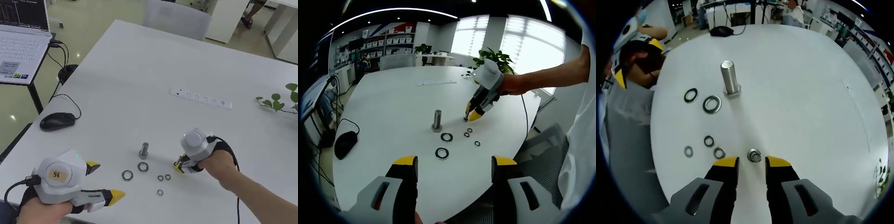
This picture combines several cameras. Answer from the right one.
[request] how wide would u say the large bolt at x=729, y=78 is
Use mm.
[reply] 19mm.
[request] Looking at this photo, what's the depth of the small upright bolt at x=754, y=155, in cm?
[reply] 13.8cm.
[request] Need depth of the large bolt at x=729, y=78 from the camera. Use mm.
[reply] 135mm.
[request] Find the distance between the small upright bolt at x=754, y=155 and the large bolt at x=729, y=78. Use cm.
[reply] 11.9cm.
